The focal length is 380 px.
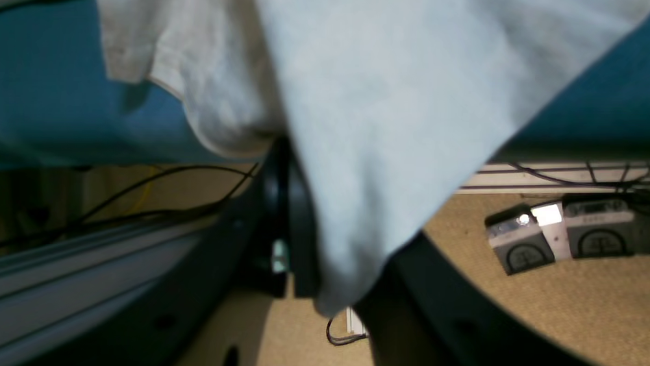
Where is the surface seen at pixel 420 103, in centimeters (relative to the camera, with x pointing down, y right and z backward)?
(-1.9, 2.3, -9.0)

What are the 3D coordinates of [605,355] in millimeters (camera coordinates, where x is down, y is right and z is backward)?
(338, 548, -741)

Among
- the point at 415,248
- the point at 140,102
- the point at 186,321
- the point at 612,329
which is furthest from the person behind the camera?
the point at 612,329

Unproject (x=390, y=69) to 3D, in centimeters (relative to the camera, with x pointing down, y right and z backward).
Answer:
(-2.8, 1.6, -9.2)

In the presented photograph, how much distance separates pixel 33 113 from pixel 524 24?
0.831ft

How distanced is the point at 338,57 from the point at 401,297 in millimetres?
58

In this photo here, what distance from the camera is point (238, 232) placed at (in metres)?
0.081

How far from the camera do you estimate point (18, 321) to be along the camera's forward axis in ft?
0.715

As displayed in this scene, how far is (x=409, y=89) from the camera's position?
0.091 m

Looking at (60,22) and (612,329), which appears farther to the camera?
(612,329)

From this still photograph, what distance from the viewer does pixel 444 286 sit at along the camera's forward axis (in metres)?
0.067

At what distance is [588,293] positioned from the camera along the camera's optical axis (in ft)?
2.422

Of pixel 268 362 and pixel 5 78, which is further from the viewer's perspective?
pixel 268 362

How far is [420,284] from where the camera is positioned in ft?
0.222

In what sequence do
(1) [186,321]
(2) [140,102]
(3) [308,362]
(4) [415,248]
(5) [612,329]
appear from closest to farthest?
(1) [186,321]
(4) [415,248]
(2) [140,102]
(5) [612,329]
(3) [308,362]

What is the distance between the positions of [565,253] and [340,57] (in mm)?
804

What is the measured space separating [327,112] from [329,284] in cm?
4.2

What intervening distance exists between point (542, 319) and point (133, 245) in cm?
79.8

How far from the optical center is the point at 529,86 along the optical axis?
8.9 cm

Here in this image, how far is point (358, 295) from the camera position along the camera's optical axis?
0.090 m

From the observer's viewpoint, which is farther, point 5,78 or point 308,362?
point 308,362

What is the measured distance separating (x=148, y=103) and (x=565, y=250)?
0.795 meters

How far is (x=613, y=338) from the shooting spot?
73.2 centimetres
